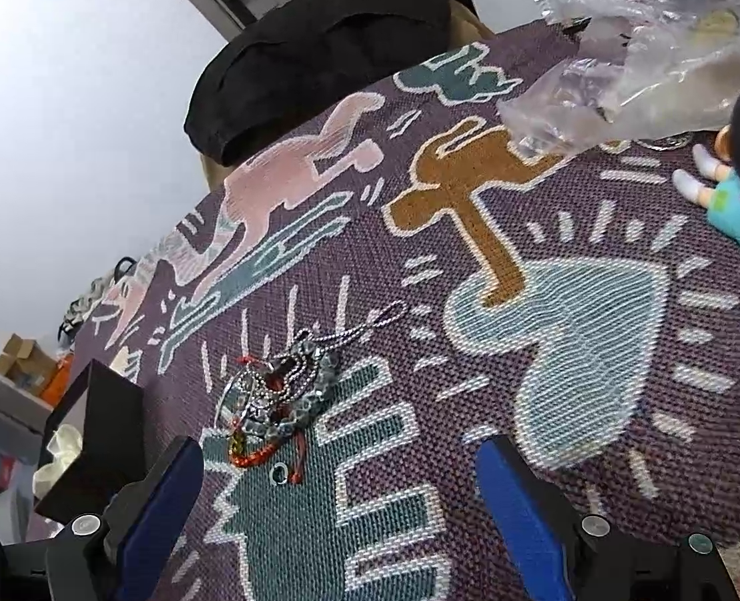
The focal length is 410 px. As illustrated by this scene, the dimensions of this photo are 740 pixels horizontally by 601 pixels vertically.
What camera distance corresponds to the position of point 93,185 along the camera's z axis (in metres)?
1.48

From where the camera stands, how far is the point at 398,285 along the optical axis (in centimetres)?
24.4

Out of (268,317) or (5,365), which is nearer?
(268,317)

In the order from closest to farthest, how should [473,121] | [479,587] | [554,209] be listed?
[479,587] < [554,209] < [473,121]

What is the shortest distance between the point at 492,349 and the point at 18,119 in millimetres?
2000

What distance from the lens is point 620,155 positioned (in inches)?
8.24

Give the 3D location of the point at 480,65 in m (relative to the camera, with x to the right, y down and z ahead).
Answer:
(0.114, -0.237, 0.355)

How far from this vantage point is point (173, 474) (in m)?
0.09

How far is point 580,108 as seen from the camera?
0.20 m

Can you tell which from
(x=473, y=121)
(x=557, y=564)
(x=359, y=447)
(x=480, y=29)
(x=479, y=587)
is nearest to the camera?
(x=557, y=564)

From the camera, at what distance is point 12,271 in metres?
1.57

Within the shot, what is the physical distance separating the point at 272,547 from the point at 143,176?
1778 mm

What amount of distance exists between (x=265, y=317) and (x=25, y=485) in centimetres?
347.4

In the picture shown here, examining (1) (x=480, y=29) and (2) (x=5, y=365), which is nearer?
(1) (x=480, y=29)

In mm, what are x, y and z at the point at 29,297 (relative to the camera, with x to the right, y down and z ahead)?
(-1874, -62, 1702)

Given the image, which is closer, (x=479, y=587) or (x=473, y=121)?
(x=479, y=587)

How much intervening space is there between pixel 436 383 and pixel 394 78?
33.7cm

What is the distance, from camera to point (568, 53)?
0.31 m

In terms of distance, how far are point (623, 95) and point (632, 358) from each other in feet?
0.48

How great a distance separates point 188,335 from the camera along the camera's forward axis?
349mm

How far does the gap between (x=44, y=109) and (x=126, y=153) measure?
0.46 metres

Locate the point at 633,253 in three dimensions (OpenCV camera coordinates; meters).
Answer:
(0.129, -0.025, 0.171)

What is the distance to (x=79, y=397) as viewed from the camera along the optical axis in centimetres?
31.3
